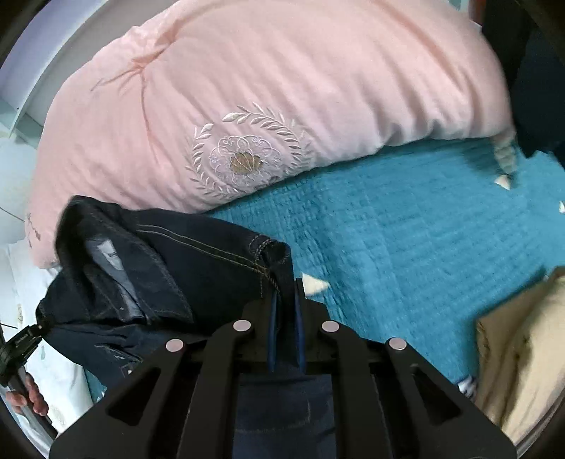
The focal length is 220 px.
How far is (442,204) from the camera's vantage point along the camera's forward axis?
240 millimetres

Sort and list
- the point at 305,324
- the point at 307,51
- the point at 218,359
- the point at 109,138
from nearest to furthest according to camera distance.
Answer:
the point at 218,359 → the point at 305,324 → the point at 307,51 → the point at 109,138

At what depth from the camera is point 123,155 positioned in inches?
8.04

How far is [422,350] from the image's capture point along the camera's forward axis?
194 millimetres

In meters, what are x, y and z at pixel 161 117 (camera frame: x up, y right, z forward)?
(0.120, -0.126, 0.185)

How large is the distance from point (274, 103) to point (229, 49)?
72 millimetres

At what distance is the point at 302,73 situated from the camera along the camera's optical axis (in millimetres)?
159

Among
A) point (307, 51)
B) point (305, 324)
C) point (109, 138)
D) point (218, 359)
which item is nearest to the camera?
point (218, 359)

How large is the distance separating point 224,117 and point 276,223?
14.6 centimetres

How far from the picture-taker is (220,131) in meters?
0.200

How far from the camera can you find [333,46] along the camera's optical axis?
13.8 centimetres

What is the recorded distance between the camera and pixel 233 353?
6.5 cm

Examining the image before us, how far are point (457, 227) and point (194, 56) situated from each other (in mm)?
376

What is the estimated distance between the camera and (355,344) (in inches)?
2.67

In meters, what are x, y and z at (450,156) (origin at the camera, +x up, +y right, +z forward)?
(0.114, 0.262, 0.249)

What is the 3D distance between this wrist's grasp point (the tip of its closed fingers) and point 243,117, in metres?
0.162

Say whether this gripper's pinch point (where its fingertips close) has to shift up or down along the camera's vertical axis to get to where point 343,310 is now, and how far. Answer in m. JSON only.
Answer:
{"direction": "down", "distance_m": 0.055}

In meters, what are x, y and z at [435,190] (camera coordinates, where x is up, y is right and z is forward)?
(0.054, 0.214, 0.245)

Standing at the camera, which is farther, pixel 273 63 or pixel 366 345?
pixel 273 63

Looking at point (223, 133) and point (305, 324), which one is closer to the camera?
point (305, 324)

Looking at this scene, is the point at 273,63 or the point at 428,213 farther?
the point at 428,213

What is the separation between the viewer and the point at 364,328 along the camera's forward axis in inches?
8.71

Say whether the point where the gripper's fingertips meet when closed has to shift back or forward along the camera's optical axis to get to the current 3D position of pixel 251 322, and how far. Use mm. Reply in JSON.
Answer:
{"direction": "back", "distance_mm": 46}

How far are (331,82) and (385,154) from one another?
0.152 metres

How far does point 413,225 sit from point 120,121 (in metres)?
0.391

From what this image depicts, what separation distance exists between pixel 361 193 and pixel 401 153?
0.093 metres

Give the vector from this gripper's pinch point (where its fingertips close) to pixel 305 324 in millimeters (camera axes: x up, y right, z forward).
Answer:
(-3, 9, -44)
